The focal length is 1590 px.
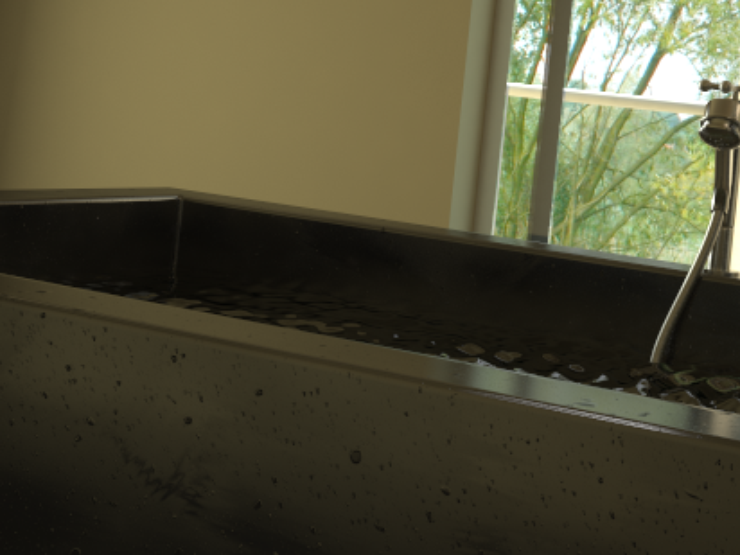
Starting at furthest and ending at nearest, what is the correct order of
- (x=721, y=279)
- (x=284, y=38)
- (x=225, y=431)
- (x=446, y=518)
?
(x=284, y=38) > (x=721, y=279) > (x=225, y=431) > (x=446, y=518)

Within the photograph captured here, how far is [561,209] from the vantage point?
4.69 m

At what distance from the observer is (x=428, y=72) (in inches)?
185

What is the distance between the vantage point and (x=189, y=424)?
4.02 ft

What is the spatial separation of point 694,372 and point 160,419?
2.90 feet

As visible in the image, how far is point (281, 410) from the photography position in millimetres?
1182

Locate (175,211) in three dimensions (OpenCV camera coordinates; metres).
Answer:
(-0.29, -0.10, 2.42)

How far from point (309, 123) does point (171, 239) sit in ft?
8.27

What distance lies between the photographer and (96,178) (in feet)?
17.5

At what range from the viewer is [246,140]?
16.5ft

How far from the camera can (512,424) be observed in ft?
3.58

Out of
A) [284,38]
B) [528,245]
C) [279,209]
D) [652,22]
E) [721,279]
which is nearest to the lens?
[721,279]

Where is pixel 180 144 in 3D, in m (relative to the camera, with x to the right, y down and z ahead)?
(-0.61, -0.43, 5.15)

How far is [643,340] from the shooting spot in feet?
6.78

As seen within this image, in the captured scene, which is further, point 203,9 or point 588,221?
point 203,9

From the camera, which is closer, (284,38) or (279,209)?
(279,209)

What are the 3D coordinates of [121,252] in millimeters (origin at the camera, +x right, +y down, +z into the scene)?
(-356, -38, 2320)

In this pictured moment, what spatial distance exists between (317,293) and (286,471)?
113 cm

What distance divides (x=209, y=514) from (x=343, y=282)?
1.08 m

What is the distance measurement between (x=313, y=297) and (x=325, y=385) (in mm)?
1131

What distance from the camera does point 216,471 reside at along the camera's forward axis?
1214mm

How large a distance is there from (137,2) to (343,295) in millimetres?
3153

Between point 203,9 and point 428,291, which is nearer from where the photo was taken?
point 428,291
